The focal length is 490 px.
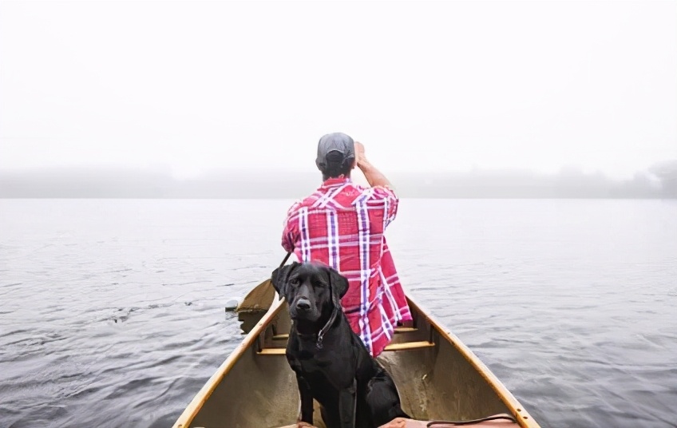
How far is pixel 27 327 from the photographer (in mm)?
13117

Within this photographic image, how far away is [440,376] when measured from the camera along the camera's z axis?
5297mm

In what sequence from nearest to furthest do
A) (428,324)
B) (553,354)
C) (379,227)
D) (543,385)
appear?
(379,227), (428,324), (543,385), (553,354)

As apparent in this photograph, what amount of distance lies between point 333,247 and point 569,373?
8340 mm

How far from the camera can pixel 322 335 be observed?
326cm

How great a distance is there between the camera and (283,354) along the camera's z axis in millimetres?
5445

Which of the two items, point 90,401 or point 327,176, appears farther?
point 90,401

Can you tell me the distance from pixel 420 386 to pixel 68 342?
32.4 feet

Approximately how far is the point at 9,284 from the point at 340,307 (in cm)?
2162

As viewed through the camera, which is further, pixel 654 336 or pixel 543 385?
pixel 654 336

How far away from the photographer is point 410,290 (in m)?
19.7

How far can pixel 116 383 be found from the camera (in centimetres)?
934

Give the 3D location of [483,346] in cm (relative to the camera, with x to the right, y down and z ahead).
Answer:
(344, 314, 1162)

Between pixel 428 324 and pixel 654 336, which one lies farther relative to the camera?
pixel 654 336

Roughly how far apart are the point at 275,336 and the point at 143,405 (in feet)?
11.5

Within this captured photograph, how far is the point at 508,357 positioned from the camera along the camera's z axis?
35.4ft

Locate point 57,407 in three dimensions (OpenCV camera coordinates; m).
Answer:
(-4.74, 3.27, 8.27)

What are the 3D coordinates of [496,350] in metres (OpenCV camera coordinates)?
(3.63, 3.15, 11.25)

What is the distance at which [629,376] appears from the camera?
9711 millimetres

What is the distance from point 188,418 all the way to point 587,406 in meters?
7.54

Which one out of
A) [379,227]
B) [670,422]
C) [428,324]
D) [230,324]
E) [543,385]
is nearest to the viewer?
[379,227]

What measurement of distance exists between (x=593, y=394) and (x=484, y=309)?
6816 mm

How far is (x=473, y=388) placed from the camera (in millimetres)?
4484
